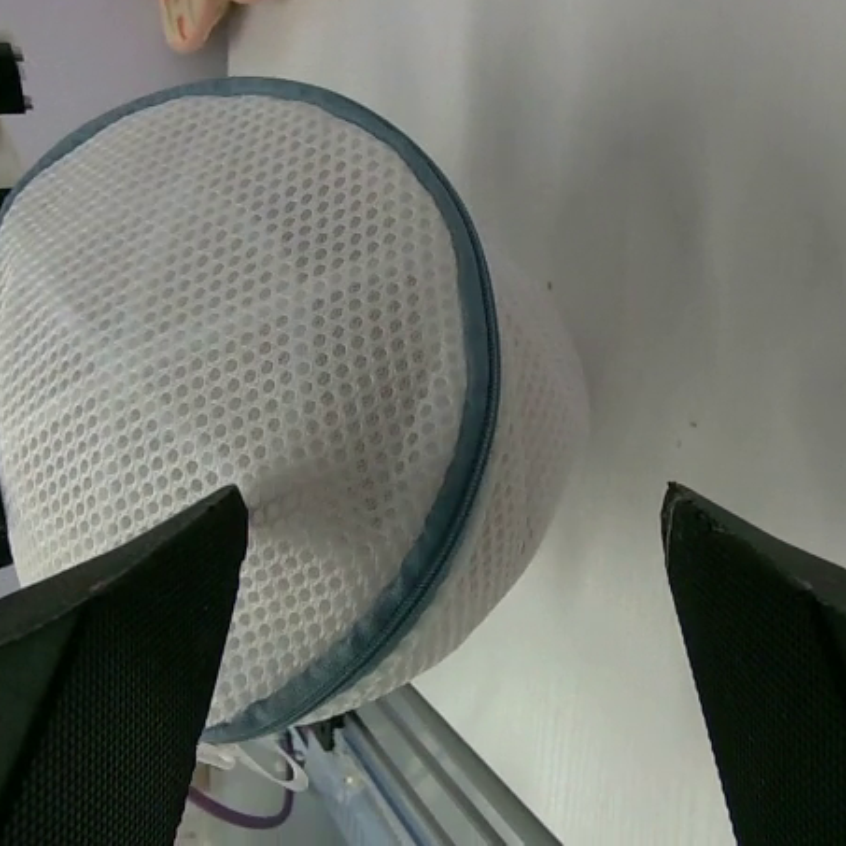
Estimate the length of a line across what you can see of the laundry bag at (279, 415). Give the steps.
Real size ≈ 16.6 cm
Edge pixels: (13, 190), (498, 600)
Apparent size = √((498 − 13)² + (600 − 190)²) = 635 px
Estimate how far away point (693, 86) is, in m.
0.209
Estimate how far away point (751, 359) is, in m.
0.193
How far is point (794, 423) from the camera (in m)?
0.182
